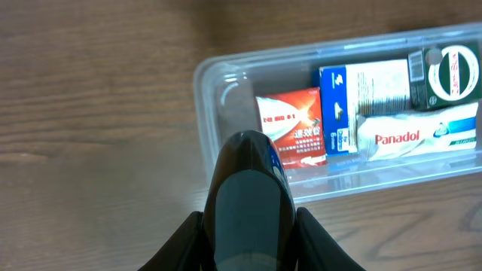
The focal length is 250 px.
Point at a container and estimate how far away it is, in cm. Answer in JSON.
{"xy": [235, 77], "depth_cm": 29.7}
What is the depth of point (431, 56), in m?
0.260
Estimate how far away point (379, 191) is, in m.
0.334
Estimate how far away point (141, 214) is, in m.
0.310
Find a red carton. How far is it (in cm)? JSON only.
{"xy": [290, 109], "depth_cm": 26.5}
